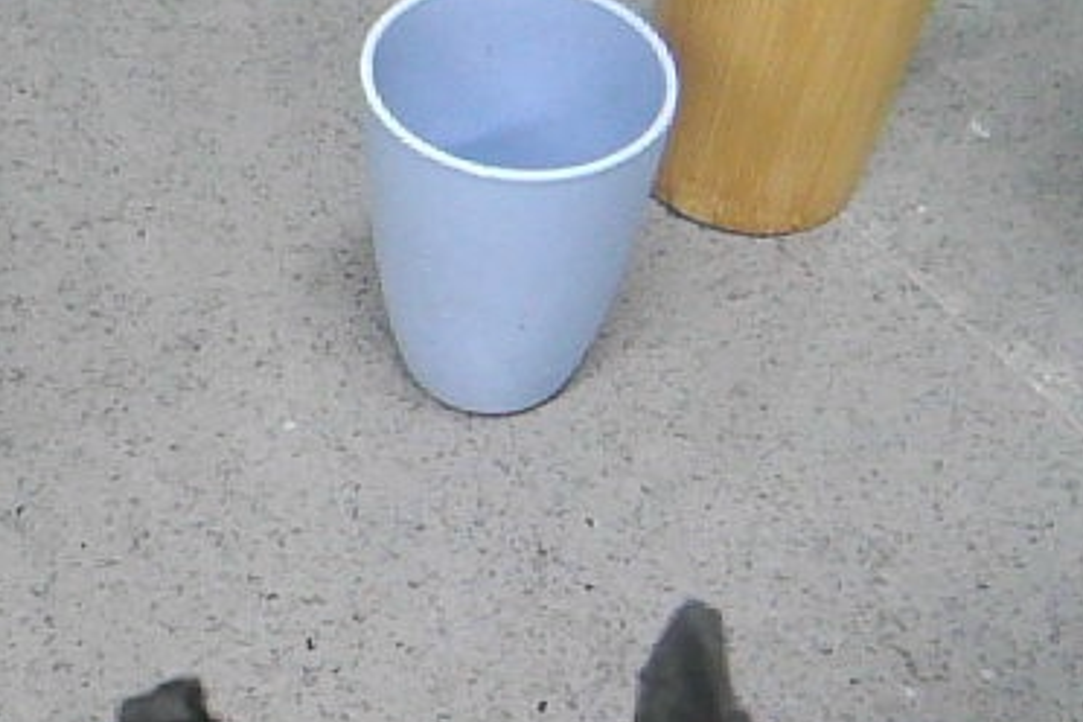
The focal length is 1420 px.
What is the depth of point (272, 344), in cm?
43.5
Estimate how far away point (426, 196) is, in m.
0.34
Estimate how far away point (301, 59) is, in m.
0.52
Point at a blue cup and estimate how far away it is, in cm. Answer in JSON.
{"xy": [522, 91], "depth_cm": 39.7}
